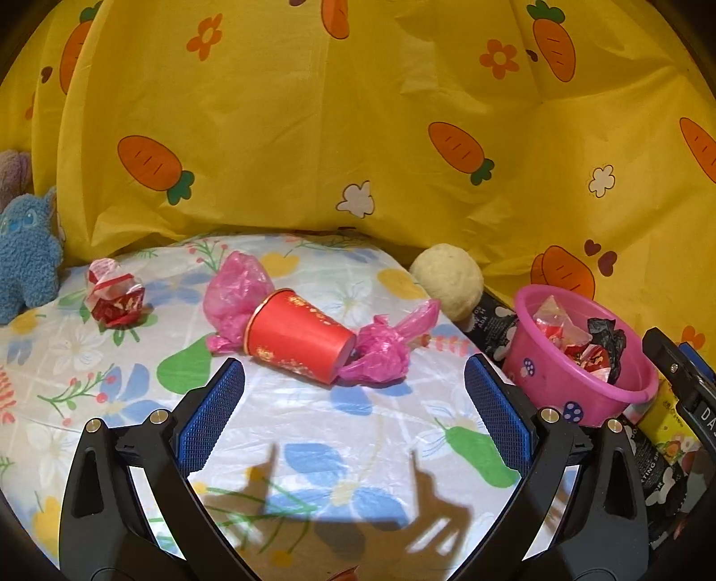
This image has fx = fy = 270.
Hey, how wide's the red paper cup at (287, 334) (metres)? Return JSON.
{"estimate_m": 0.061}

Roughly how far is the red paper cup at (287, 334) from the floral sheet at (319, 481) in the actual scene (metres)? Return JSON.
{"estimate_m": 0.123}

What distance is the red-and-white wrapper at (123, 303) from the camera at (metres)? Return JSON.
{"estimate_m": 0.225}

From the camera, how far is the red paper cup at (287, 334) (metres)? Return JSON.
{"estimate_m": 0.222}

